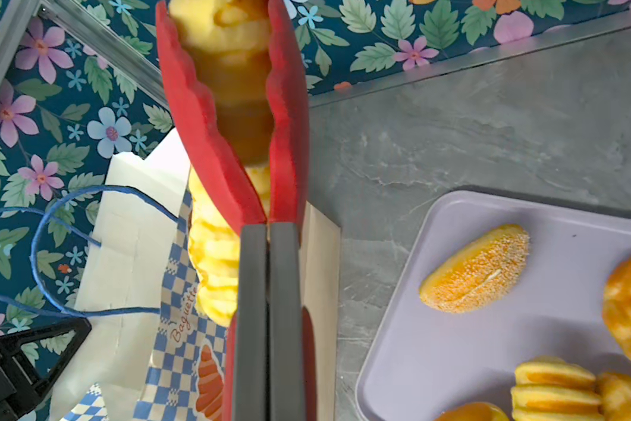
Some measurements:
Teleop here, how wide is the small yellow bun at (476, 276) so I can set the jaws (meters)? Best guess: 0.055 meters.
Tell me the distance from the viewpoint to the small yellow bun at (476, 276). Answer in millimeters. Approximately 373 millimeters.
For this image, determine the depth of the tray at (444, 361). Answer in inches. Somewhere near 16.7 inches.
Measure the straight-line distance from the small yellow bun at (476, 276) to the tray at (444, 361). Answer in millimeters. Somewhere around 100 millimeters.
